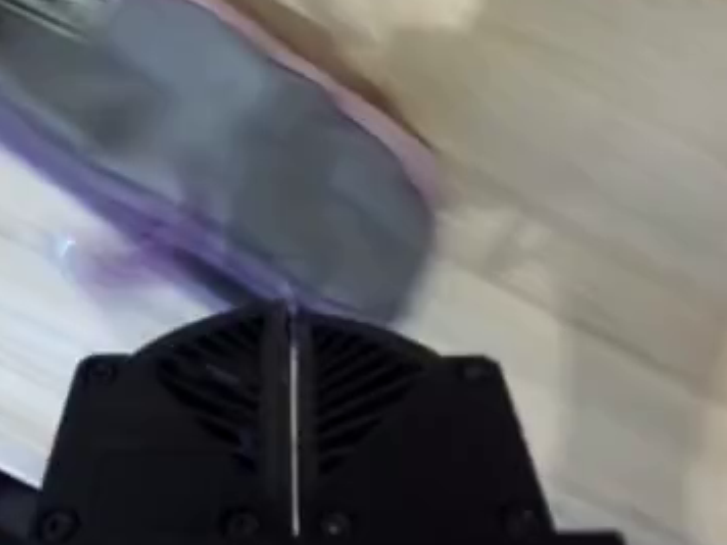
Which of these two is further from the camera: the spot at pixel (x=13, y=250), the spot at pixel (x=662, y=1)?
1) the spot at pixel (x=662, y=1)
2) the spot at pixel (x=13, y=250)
2
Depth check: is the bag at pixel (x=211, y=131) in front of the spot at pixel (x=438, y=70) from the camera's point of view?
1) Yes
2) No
1
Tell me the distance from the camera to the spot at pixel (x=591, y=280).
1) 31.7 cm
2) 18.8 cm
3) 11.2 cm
1
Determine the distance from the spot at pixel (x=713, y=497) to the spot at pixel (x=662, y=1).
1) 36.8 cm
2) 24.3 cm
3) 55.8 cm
2
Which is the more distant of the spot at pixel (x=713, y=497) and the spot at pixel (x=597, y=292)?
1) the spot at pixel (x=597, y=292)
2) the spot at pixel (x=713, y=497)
2
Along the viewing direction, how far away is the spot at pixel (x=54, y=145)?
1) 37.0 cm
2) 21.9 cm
2
